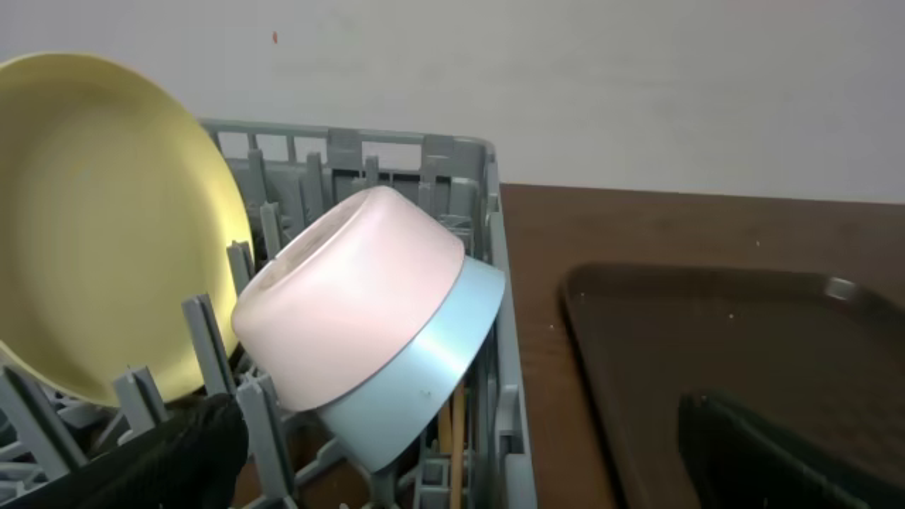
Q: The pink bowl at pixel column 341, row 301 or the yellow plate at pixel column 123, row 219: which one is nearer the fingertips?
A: the pink bowl
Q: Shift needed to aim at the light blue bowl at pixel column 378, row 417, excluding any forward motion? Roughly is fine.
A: 3 centimeters left / 7 centimeters down
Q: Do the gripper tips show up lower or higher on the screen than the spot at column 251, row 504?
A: higher
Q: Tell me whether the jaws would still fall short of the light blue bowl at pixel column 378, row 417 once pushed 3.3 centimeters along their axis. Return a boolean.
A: true
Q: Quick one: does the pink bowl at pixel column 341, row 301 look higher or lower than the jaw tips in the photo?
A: higher
